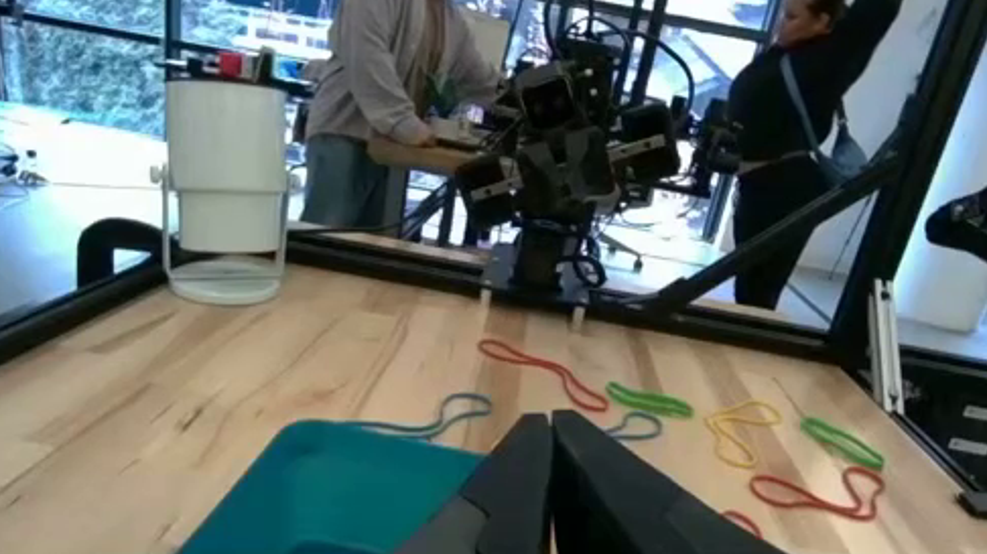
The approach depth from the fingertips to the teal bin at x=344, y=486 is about 19.5 centimeters.
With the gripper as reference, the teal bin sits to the left.
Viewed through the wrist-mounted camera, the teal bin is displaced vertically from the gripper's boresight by 13.8 centimeters down.
